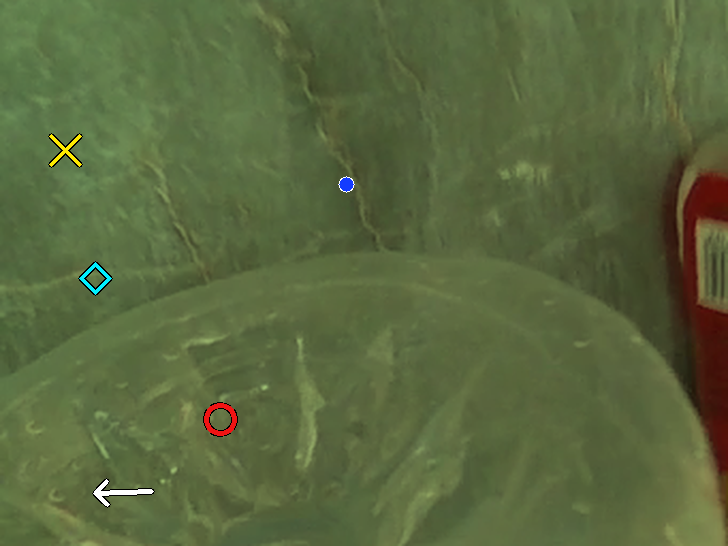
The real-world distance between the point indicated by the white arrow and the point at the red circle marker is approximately 2 centimetres.
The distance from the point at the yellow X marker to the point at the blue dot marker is 3 centimetres.
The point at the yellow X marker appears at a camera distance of 10 centimetres.
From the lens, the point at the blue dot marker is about 11 centimetres away.
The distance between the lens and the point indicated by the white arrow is 10 centimetres.
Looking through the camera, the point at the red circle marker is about 11 centimetres away.
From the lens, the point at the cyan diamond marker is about 10 centimetres away.
